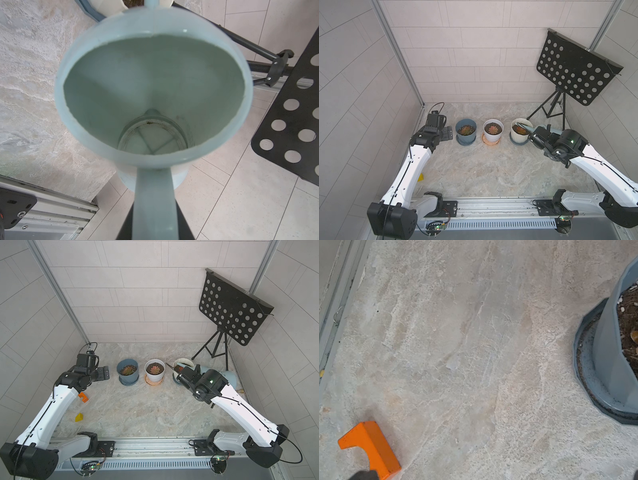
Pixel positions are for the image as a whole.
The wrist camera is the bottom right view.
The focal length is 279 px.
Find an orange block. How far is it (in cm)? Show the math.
Location: (372, 446)
Endpoints: (353, 428), (391, 476)
Span in the image = √((391 - 353)² + (476 - 428)²) = 61 px
Physical span ≈ 6.0 cm
Depth = focal length × physical span / span in the image = 279 × 6.0 / 61 = 27.4 cm
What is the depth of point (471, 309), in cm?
34.1
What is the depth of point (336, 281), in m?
0.40
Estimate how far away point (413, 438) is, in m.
0.31
